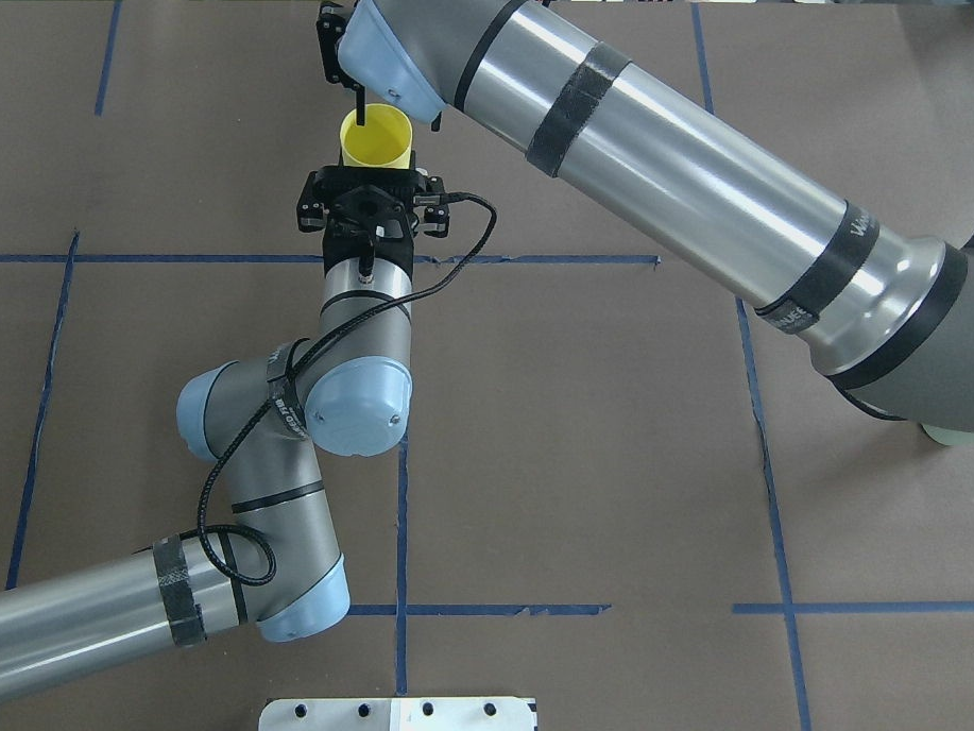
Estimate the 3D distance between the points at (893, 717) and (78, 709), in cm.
79.6
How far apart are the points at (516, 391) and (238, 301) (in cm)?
34.4
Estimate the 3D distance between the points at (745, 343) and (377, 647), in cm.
53.1
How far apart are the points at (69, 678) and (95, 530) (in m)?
0.28
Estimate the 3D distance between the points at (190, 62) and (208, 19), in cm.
7.6
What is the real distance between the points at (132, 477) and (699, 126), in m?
0.66
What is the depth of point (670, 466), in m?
0.81
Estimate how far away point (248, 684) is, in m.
0.73
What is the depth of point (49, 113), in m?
0.97
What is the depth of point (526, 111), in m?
0.42
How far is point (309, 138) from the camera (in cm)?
96.2
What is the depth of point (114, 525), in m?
0.79
